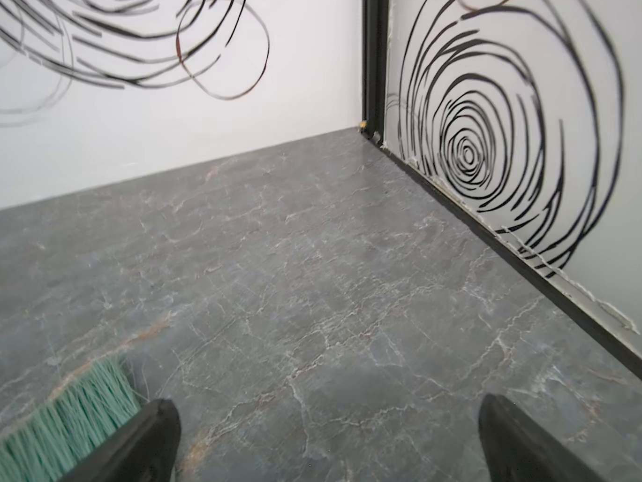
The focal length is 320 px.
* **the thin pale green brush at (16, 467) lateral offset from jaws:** 0.173 m to the left
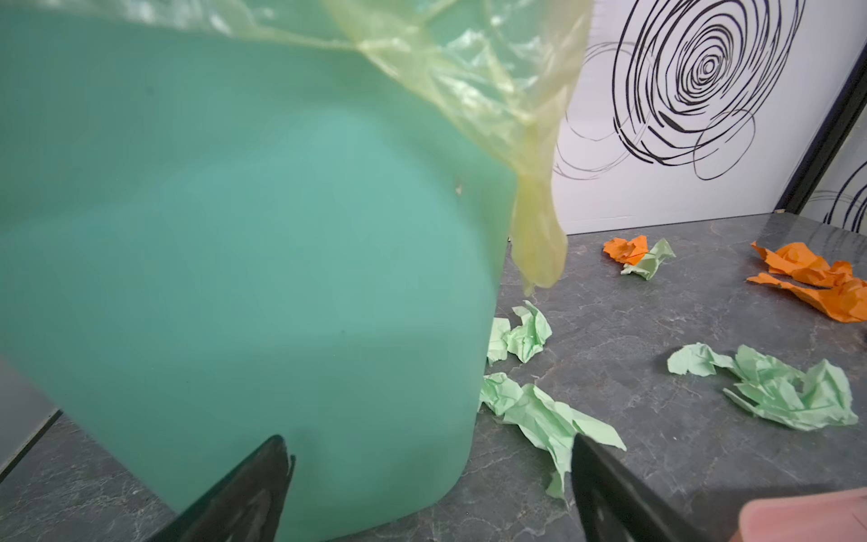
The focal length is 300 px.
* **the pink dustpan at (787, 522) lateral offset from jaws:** 0.220 m to the right
